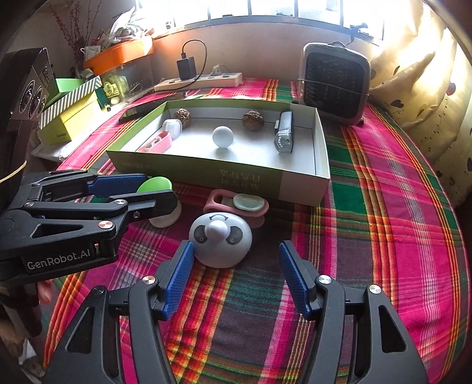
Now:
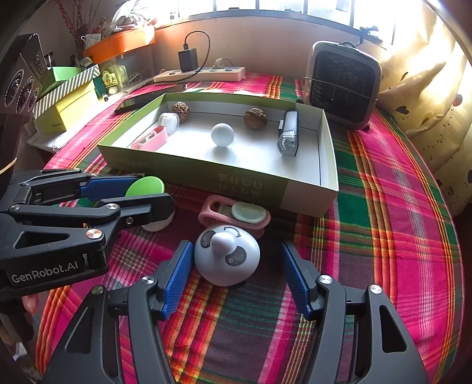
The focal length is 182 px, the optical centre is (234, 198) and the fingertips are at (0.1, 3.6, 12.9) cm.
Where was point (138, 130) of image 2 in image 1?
[143, 136]
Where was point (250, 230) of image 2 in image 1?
[250, 218]
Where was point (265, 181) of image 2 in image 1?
[263, 174]
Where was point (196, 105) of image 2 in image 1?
[197, 111]
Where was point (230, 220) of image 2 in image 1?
[231, 209]
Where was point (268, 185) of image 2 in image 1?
[265, 178]
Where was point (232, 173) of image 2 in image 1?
[232, 169]
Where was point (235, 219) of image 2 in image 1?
[236, 209]
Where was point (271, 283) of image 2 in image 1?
[272, 266]
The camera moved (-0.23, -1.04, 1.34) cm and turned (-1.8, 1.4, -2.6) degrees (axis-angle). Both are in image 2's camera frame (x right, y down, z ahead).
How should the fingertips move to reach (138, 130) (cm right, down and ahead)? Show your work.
In image 1: (143, 136)
Lens distortion: too large to triangulate
Depth ~ 21.5 cm
Right of the camera ~ -13.4 cm
Down from the camera ~ -9.5 cm
Offset = (right, down, depth) - fingertips = (-13.4, -9.5, 21.5) - (0.1, 3.6, 12.9) = (-13.5, -13.1, 8.6) cm
Between the fingers? no
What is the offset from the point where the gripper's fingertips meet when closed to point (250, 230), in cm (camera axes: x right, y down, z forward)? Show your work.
In image 1: (250, 218)
Lens distortion: small
With the camera's turn undone = (250, 218) rotated by (1.8, -1.4, 2.6) degrees = (245, 213)
Shift in y = 213 - 230 = -17 px
Pixels from centre = 213 - 198 = 15 px
Depth = (focal length * move down - pixels from centre * move ahead) / shift = (182 * (-1.04) - 15 * 1.34) / (-17) = (-189.28 - 20.1) / (-17) = -209.38 / (-17) = 12.3 cm
Right of the camera = (x - centre x) * depth / focal length = (250 - 234) * 12.3 / 182 = 1.1 cm
Down from the camera = (y - centre y) * depth / focal length = (230 - 198) * 12.3 / 182 = 2.2 cm
Offset = (right, down, depth) - fingertips = (1.1, 2.2, 12.3) - (0.1, 3.6, 12.9) = (1.0, -1.4, -0.6) cm
Between the fingers? maybe
